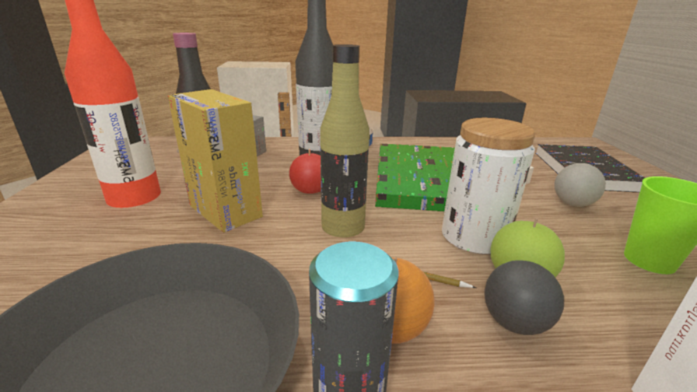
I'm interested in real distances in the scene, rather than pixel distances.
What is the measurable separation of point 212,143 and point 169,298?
17.7cm

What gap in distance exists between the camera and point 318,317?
0.692 ft

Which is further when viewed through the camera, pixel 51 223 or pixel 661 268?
pixel 51 223

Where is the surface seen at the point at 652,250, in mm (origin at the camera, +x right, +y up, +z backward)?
(347, -63, -418)

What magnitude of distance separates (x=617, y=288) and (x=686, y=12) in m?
0.60

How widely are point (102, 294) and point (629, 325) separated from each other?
0.51 m

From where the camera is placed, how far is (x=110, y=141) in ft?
1.61

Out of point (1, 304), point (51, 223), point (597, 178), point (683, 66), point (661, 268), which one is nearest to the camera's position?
point (1, 304)

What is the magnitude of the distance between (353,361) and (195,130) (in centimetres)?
34.2

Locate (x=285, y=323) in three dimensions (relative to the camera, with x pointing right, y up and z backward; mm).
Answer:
(-53, -107, -308)

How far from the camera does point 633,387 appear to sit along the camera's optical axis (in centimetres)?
29.0

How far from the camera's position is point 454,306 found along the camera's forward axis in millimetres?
372

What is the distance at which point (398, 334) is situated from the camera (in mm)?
298

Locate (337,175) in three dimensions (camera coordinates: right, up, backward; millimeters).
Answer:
(-14, 25, -439)

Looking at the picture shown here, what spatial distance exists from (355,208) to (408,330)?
0.20 m

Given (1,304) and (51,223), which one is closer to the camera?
(1,304)

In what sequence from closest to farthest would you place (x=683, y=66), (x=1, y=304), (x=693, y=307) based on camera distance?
1. (x=693, y=307)
2. (x=1, y=304)
3. (x=683, y=66)

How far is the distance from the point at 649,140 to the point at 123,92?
0.94 meters

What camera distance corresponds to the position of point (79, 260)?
0.42m

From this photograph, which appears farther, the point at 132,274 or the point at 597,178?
the point at 597,178

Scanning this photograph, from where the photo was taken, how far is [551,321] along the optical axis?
30.9cm

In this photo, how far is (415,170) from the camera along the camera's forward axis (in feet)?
2.04

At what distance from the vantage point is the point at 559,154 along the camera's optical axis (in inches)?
28.24
